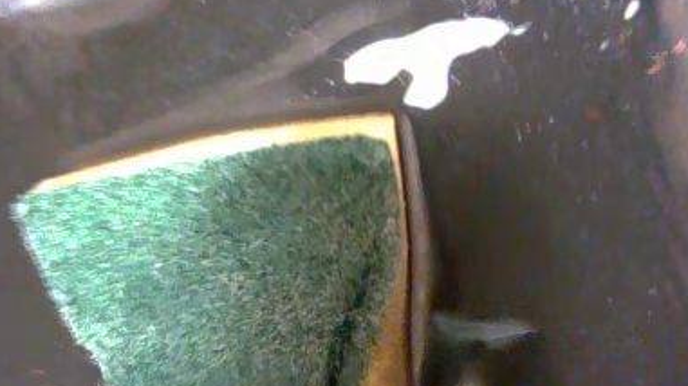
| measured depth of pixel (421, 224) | 101 mm |
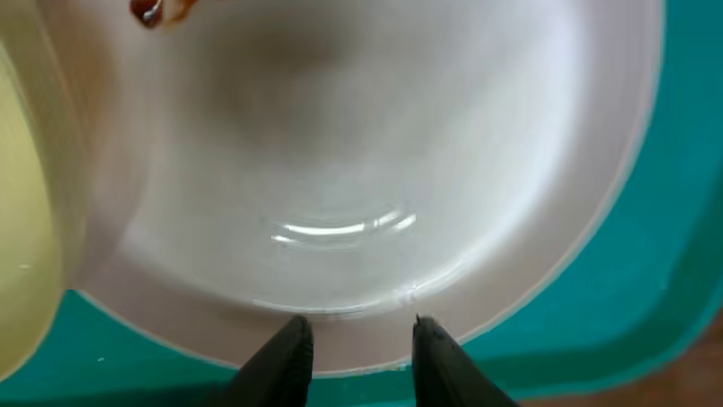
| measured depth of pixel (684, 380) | 206 mm |
